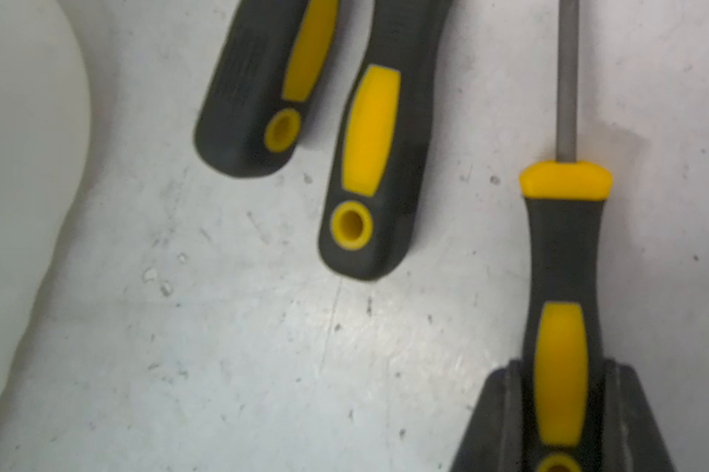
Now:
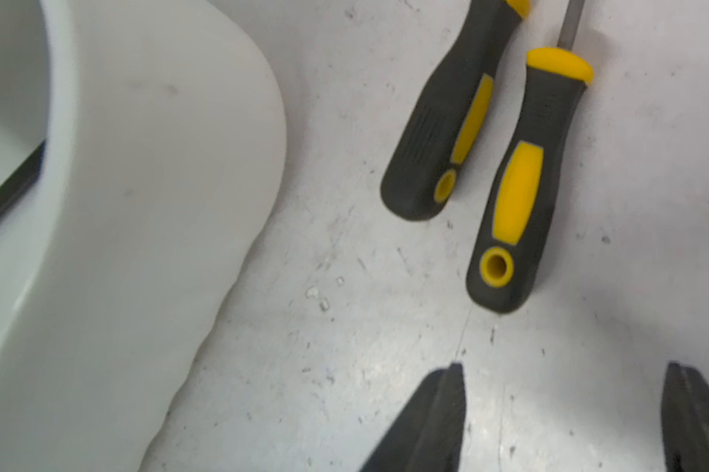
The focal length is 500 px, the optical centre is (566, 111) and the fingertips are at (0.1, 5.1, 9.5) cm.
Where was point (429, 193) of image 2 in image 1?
[257, 139]
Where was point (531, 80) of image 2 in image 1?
out of view
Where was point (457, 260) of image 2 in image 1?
[320, 220]
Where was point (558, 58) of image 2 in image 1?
out of view
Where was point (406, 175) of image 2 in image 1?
[223, 119]
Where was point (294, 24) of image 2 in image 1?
out of view
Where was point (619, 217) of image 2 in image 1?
[510, 150]
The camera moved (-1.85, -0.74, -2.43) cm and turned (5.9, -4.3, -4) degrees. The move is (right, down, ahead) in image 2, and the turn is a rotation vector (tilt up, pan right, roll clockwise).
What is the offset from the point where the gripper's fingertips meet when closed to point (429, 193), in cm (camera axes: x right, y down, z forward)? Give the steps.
Match in image 1: (257, 139)
Lens distortion: small
Corrected for the turn = (257, 139) rotated by (-5.9, 4.3, 4) degrees = (301, 169)
Shift in x = 301 - 429 = -128 px
Pixels from centre = 301 - 566 = -265 px
Depth = (focal length · move right - pixels from centre · move ahead) / shift = (500 · (-1.85) - (-265) · (-2.43)) / (-128) = (-925 - 643.95) / (-128) = -1568.95 / (-128) = 12.3 cm
Right of the camera = (x - centre x) · depth / focal length = (429 - 566) · 12.3 / 500 = -3.4 cm
Down from the camera = (y - centre y) · depth / focal length = (193 - 111) · 12.3 / 500 = 2.0 cm
From the fingertips = (right, down, depth) - fingertips = (-3.4, 2.0, 12.3) - (0.1, 5.1, 9.5) = (-3.5, -3.1, 2.8) cm
If I closed now, would that point be between the fingertips? no
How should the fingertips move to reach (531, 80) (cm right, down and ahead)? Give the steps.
Match in image 1: out of view, so can't triangulate
Estimated depth ≈ 12.4 cm
Right of the camera = (x - centre x) · depth / focal length = (531 - 566) · 12.4 / 500 = -0.9 cm
Down from the camera = (y - centre y) · depth / focal length = (80 - 111) · 12.4 / 500 = -0.8 cm
From the fingertips = (right, down, depth) - fingertips = (-0.9, -0.8, 12.4) - (0.1, 5.1, 9.5) = (-1.0, -5.9, 2.9) cm
If I closed now, would that point be between the fingertips? no
